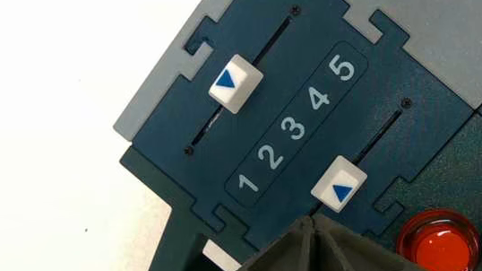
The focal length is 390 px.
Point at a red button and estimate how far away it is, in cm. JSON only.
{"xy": [437, 242], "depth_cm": 15.2}
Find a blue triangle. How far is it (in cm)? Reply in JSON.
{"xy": [342, 190], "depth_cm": 14.5}
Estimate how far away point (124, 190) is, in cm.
26.4
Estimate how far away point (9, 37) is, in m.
0.256
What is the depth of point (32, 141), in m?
0.266
